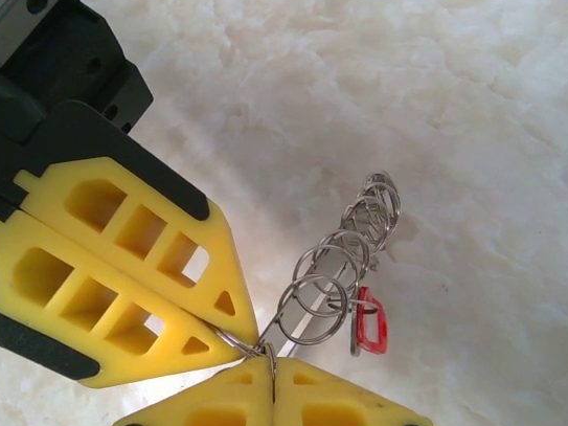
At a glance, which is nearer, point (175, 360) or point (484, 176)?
point (175, 360)

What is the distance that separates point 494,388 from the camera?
19.8cm

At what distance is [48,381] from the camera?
0.263 m

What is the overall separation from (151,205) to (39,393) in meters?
0.243

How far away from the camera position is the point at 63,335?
0.087 meters

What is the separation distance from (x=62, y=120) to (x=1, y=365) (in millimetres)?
274

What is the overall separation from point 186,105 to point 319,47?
0.384 feet

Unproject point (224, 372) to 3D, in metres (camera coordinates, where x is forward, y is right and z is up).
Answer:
(0.082, -0.012, -0.032)

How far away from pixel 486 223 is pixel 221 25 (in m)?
0.284

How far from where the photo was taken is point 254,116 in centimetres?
31.6

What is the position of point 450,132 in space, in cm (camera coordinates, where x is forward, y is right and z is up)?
(26.5, 10.6, 5.1)

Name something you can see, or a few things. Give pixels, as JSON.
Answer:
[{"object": "red-tagged key", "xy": [370, 324]}]

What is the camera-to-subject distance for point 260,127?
1.017ft

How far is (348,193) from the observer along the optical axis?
0.266 m

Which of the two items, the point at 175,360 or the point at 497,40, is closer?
the point at 175,360

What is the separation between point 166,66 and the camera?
371 mm

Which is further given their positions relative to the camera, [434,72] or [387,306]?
[434,72]

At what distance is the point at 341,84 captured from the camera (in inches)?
12.09
